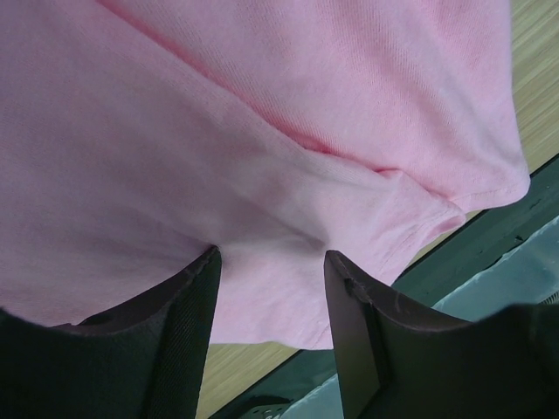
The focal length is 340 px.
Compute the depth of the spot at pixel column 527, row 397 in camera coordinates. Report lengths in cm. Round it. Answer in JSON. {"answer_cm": 4}
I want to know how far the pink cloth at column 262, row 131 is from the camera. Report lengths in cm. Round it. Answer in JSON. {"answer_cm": 12}
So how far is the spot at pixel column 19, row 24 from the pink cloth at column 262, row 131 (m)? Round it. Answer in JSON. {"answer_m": 0.07}
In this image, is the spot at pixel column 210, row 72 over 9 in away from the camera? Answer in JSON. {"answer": false}
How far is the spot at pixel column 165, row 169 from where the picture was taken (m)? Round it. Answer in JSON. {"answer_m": 0.12}
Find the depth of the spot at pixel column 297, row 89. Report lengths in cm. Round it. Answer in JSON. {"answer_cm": 12}
